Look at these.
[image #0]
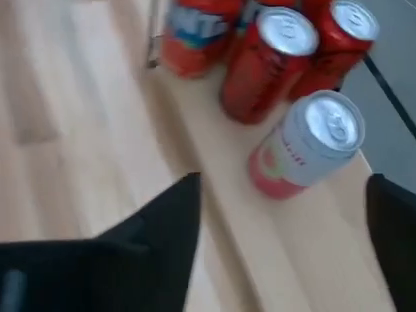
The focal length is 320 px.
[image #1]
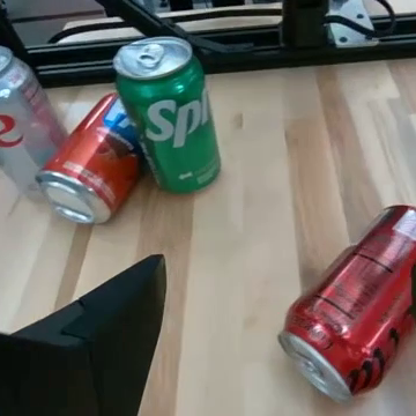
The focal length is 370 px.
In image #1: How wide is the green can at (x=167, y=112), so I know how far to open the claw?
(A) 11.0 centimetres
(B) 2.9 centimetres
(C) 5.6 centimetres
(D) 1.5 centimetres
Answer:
(C) 5.6 centimetres
